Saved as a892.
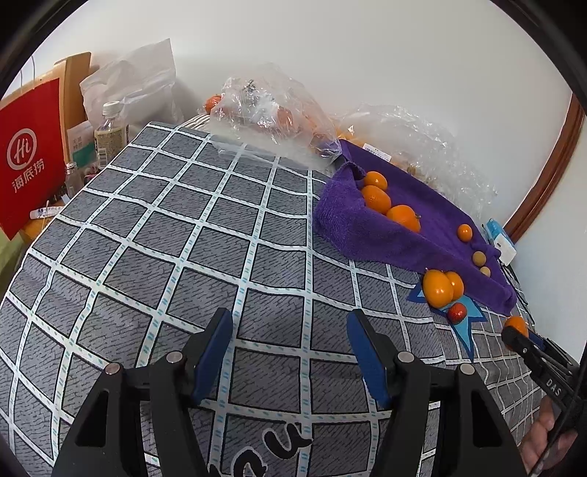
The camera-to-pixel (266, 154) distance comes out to 23.9 cm.
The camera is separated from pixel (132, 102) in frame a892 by 25.3 cm.
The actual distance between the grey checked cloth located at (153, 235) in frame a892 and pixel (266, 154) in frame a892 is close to 16.2 cm.
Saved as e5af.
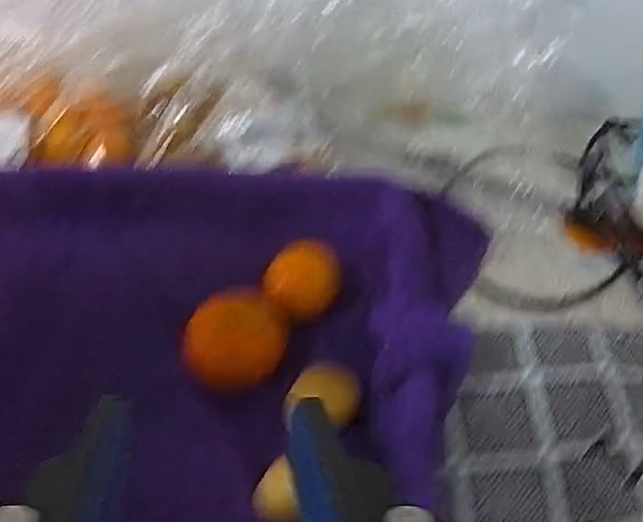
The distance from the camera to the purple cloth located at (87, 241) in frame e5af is 28.5 cm.
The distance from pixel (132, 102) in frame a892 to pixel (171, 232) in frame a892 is 33.7 cm.
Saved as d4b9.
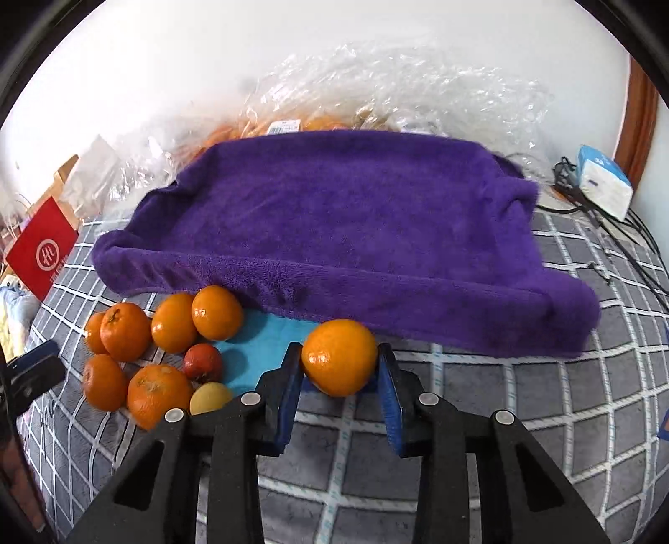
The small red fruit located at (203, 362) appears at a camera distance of 11.6 cm.
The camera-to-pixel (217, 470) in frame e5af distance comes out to 20.6 cm.
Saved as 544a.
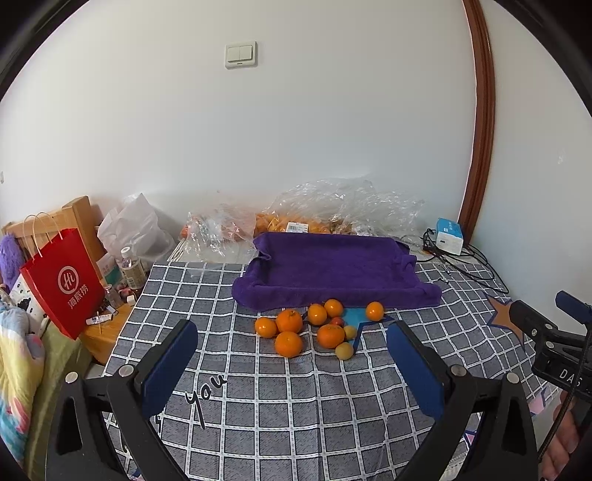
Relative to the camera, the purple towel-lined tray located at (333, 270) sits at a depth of 47.8 cm.
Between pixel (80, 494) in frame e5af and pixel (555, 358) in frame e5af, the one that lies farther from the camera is pixel (555, 358) in frame e5af.
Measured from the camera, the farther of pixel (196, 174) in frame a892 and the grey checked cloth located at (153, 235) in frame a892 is pixel (196, 174) in frame a892.
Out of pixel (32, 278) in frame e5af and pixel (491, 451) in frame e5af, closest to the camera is pixel (491, 451) in frame e5af.
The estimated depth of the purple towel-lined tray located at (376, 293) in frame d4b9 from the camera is 11.7 cm.
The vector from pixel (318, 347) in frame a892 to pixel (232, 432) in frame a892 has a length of 6.9 cm.
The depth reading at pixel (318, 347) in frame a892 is 12.2 cm.
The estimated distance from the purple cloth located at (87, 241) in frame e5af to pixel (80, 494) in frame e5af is 23.2 cm.
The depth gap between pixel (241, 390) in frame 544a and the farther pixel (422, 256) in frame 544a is 28.7 cm.
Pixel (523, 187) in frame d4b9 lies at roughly 14.2 cm from the camera.
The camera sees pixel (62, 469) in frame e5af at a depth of 8.1 cm.
